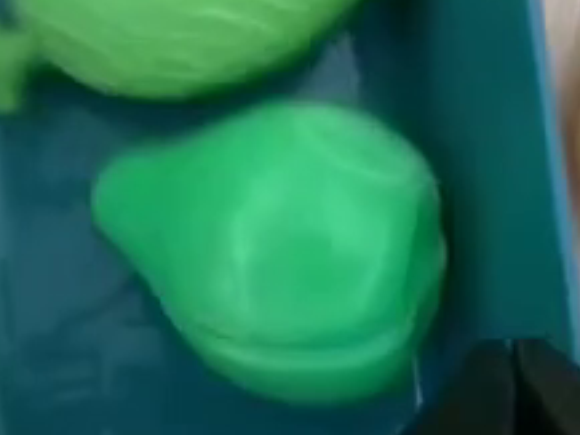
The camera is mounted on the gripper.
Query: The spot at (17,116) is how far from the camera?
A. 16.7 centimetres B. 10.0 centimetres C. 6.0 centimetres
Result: A
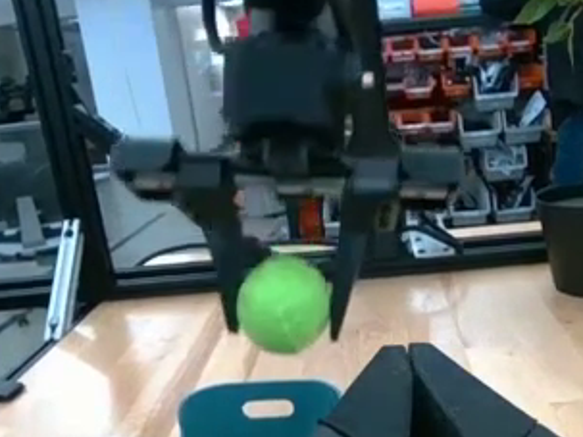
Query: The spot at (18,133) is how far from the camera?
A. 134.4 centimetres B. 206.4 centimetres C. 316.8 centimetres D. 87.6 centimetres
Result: C
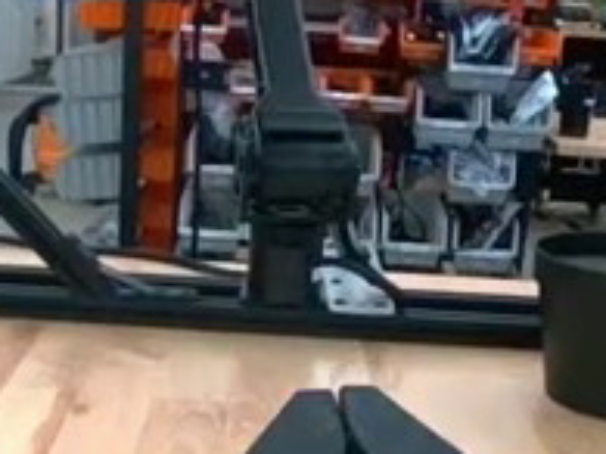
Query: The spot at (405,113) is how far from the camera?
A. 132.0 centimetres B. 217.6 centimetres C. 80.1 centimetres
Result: B
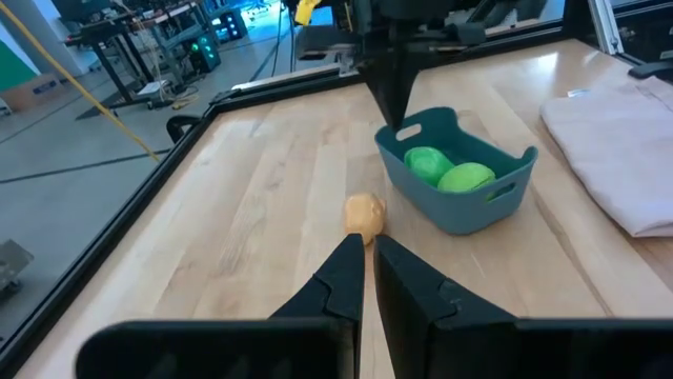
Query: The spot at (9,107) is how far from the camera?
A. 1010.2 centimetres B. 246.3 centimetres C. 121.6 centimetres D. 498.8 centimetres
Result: D
